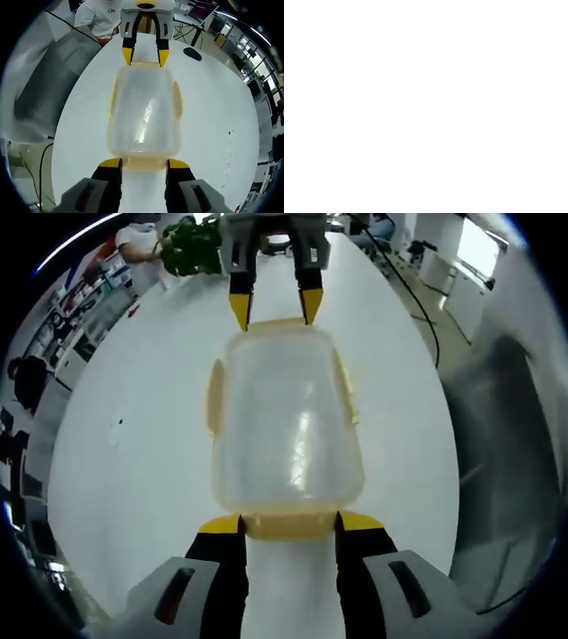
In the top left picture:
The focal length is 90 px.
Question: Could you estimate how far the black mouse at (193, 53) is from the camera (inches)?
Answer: 13.1 inches

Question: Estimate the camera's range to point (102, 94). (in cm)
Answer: 24.8 centimetres

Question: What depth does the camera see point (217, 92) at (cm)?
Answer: 29.0 centimetres

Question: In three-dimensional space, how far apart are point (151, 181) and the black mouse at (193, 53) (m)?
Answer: 0.527 metres

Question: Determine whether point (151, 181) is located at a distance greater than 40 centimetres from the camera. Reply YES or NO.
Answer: NO

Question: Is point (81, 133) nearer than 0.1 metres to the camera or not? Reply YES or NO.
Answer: NO

